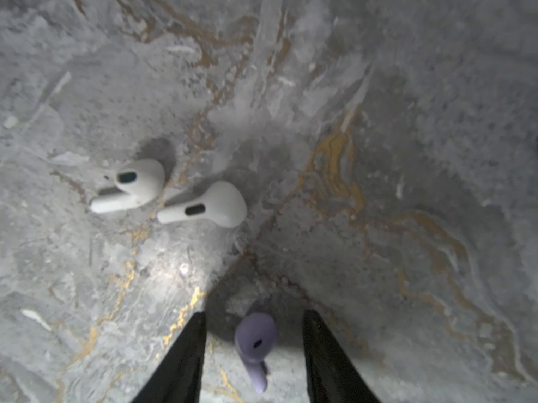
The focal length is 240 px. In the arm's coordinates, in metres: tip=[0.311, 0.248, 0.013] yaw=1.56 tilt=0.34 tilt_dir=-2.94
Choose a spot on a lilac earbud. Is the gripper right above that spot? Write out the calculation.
Lilac earbud: pixel (255, 336)
Going straight down, the gripper lands at: (251, 325)
Offset right in the image ≈ 0.002 m
Offset up in the image ≈ -0.002 m
Image right, in the arm's axes = (cos(yaw), sin(yaw)) = (cos(1.56), sin(1.56)) = (0.011, 1.000)
Image up, in the arm's axes = (-sin(yaw), cos(yaw)) = (-1.000, 0.011)
Move = offset right · image right + offset up · image up = 0.002 · (0.011, 1.000) + (-0.002) · (-1.000, 0.011) = (0.002, 0.002) m
Goal = tip + move = (0.311, 0.248) + (0.002, 0.002) = (0.313, 0.250) m
Distance to move = √(0.002² + 0.002²) = 0.003 m
Lined up (within 0.02 m)? 0.003 < 0.02, so yes
